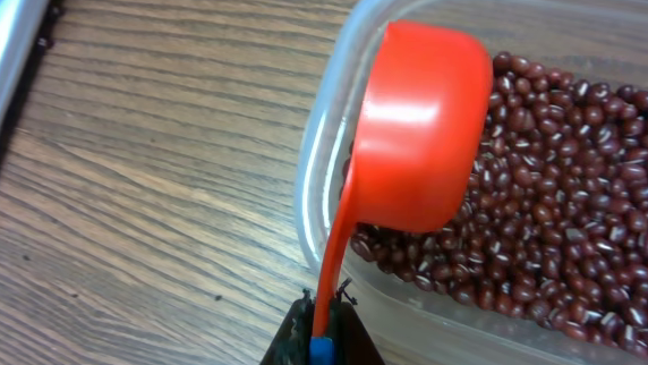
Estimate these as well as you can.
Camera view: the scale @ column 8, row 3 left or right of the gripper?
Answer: left
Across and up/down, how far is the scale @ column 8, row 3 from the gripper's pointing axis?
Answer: left by 6.5 inches, then up by 3.1 inches
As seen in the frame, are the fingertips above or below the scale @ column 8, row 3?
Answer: below
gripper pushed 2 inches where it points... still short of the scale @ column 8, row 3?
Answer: yes
